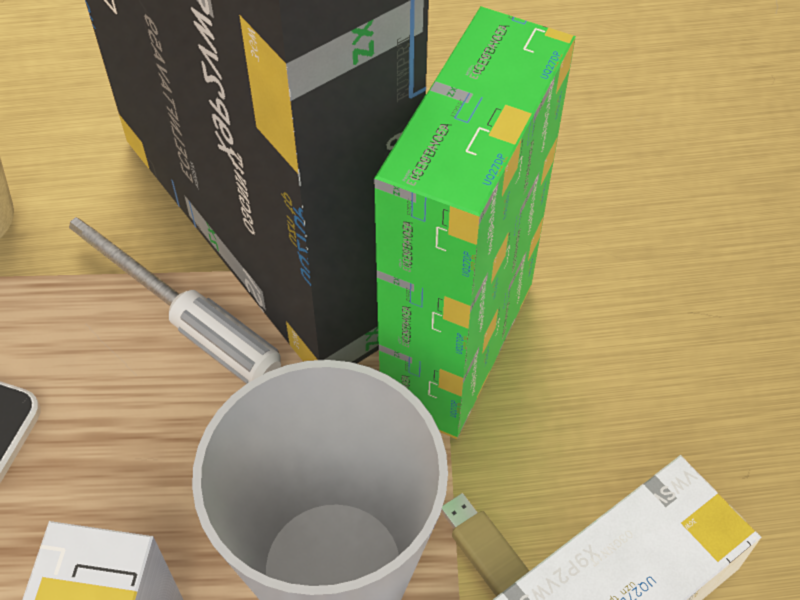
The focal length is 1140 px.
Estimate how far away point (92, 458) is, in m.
0.52
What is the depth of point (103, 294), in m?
0.56
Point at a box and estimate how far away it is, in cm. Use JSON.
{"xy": [467, 210], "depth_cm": 38.2}
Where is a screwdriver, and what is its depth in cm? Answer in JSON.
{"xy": [195, 315], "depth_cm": 53.5}
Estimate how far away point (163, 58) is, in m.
0.47
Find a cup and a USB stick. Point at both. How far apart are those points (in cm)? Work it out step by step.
Cup: at (321, 483), depth ≈ 48.6 cm
USB stick: at (483, 545), depth ≈ 48.4 cm
Difference across the image ≈ 7.4 cm
Depth difference = 48.6 - 48.4 = 0.2 cm
Distance = √(difference across the image² + depth difference²) = √(7.4² + 0.2²) = 7.4 cm
